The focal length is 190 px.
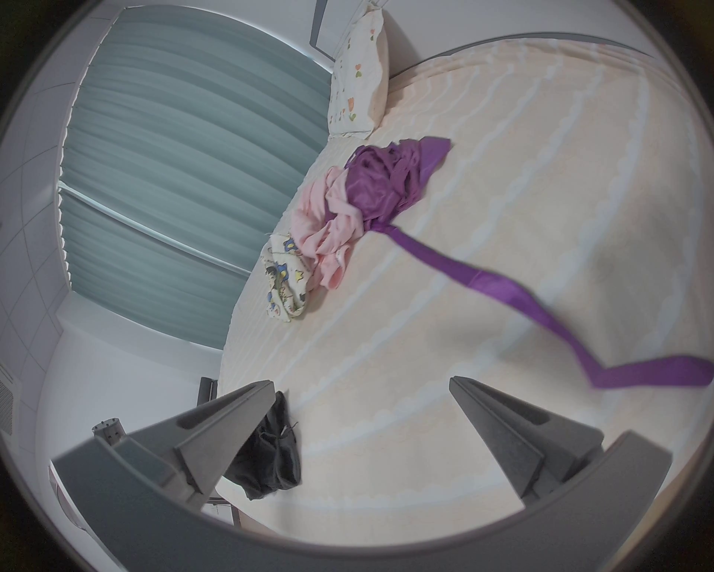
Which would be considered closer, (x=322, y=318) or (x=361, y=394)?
(x=361, y=394)

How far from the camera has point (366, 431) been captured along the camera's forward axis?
16.9 cm

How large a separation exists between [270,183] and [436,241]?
1546 millimetres

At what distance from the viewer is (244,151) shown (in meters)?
1.097

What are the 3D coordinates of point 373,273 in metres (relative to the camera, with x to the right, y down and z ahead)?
(0.022, -0.017, 0.254)

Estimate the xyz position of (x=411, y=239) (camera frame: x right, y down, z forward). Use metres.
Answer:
(0.064, -0.055, 0.217)

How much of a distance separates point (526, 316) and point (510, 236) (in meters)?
0.065

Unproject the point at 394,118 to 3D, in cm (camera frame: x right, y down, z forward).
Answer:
(9.9, -43.8, 39.9)

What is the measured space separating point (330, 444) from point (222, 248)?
1858 millimetres

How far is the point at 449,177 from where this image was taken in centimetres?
19.9

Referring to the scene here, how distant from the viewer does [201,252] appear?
4.799 feet

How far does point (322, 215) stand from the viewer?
0.369 meters

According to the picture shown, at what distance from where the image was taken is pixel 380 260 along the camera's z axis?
0.826ft

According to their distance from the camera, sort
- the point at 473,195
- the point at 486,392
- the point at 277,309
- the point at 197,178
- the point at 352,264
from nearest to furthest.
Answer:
the point at 486,392, the point at 473,195, the point at 352,264, the point at 277,309, the point at 197,178

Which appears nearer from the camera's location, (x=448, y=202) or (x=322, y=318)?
(x=448, y=202)

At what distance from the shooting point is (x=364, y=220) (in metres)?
0.291

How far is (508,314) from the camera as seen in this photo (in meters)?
0.116

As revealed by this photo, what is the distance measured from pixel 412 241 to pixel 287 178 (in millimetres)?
1489

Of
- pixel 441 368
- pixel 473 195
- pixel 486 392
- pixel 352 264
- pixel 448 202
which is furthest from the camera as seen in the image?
pixel 352 264

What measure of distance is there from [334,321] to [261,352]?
36.5cm

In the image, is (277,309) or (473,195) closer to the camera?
(473,195)

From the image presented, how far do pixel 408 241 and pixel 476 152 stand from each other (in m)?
0.140

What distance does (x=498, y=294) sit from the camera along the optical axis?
0.402ft
